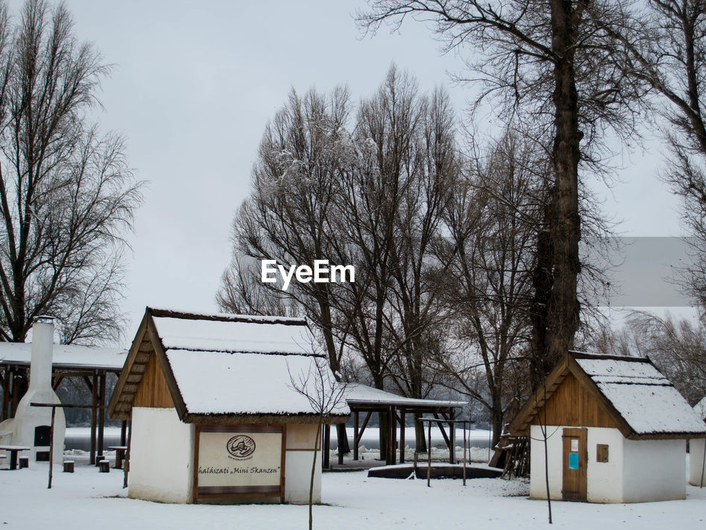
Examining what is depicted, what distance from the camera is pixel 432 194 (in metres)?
35.0

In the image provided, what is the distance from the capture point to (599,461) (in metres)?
18.0

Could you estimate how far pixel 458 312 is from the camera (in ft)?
93.4

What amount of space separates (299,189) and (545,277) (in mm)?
14990

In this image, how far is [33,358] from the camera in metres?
26.1

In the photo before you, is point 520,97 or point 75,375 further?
point 75,375

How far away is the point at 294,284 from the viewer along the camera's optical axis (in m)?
34.8

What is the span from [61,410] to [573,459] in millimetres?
18015

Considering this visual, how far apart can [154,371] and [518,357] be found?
1237 cm

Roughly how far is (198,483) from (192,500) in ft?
1.13

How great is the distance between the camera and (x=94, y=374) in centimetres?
2645

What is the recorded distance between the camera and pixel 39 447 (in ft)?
87.1

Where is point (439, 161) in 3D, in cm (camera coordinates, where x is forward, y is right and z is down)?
(3508, 391, -468)

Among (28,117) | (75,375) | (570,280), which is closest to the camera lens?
(570,280)

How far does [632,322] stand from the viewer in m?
44.2

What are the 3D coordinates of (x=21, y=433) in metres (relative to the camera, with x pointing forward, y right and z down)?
(25.95, -10.89, 5.53)

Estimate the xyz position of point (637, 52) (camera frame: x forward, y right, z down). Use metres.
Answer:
(20.21, 7.47, -5.58)

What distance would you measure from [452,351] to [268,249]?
982 cm

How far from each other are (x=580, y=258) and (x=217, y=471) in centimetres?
1211

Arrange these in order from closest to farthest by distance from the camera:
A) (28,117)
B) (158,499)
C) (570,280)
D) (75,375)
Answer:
(158,499) < (570,280) < (75,375) < (28,117)

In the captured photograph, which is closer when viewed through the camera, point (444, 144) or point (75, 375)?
point (75, 375)

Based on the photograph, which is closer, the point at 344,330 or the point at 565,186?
the point at 565,186

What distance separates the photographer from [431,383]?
3516 centimetres
